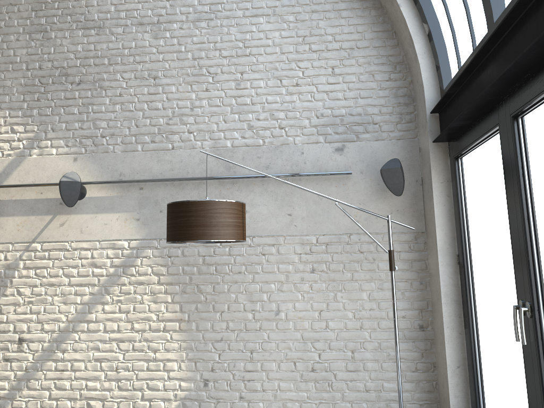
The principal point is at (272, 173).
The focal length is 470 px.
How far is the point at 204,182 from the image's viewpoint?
13.5 feet

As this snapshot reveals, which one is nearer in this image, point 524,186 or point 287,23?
point 524,186

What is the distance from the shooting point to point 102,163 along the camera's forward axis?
4.25m

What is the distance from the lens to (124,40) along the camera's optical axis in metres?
4.44

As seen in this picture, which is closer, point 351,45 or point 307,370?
point 307,370

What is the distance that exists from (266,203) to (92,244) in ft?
5.19

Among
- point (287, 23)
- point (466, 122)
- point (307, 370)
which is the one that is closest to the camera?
point (466, 122)

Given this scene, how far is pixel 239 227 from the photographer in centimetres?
319

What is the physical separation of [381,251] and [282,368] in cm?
125

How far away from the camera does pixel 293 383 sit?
378 cm

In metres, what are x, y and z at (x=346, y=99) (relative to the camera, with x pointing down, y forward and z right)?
(-0.65, 4.13, 0.66)

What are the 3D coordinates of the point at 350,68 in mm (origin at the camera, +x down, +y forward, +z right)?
(-933, 4169, 695)

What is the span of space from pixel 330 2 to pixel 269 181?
173 cm

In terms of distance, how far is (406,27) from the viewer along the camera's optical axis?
12.7 feet

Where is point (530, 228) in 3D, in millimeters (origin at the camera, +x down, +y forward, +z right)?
(271, 2307, 1268)

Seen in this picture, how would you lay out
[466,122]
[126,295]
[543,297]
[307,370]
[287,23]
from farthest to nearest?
[287,23] → [126,295] → [307,370] → [466,122] → [543,297]

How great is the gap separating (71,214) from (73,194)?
1.01 ft

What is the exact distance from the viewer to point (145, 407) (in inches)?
152

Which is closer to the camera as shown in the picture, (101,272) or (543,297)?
(543,297)

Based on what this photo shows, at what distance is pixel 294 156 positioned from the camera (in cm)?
408

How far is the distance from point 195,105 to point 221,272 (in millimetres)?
1501

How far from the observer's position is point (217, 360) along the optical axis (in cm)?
387

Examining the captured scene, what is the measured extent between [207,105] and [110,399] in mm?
2626
